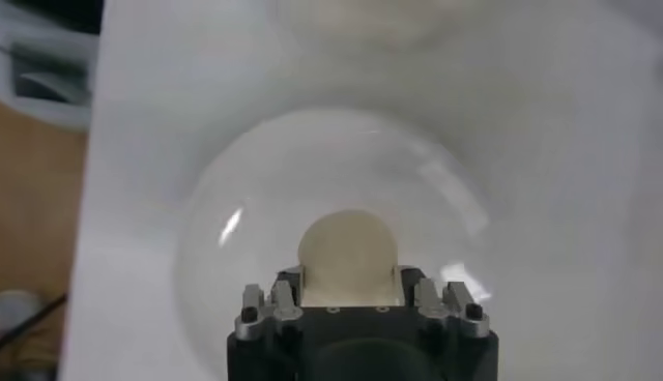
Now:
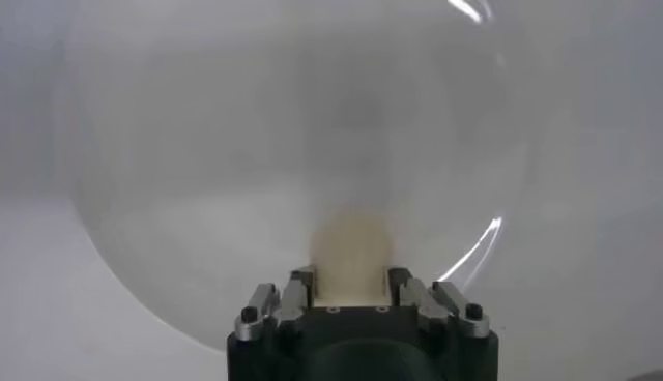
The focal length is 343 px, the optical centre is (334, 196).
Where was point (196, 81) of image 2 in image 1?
[266, 213]
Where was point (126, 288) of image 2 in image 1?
[181, 332]
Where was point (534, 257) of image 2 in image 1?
out of view
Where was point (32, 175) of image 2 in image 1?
[148, 244]
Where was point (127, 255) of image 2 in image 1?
[189, 311]
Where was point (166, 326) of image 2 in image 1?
[197, 364]
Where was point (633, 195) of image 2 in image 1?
[568, 367]
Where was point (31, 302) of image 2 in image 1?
[121, 323]
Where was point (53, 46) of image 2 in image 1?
[186, 168]
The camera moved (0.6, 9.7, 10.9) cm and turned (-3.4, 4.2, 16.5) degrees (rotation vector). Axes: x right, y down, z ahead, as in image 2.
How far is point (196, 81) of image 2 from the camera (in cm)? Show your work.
In image 1: (266, 213)
Lens distortion: small
With the camera's turn undone = (266, 213) rotated by (3.4, -4.2, -16.5) degrees = (245, 216)
Shift in y = 216 - 81 = 135 px
Pixels from centre = 216 - 196 = 20 px
Depth = (focal length × move down - pixels from centre × move ahead) / shift = (343 × 9.7 - 20 × 10.9) / 135 = (3327.1 - 218) / 135 = 3109.1 / 135 = 23.0 cm
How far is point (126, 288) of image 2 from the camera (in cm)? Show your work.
In image 1: (181, 332)
Lens distortion: small
With the camera's turn undone = (181, 332) rotated by (3.4, -4.2, -16.5) degrees = (198, 354)
Shift in x = 198 - 126 = 72 px
Pixels from centre = 198 - 334 = -136 px
Depth = (focal length × move right - pixels from centre × move ahead) / shift = (343 × 0.6 - (-136) × 10.9) / 72 = (205.8 - (-1482.4)) / 72 = 1688.2 / 72 = 23.4 cm
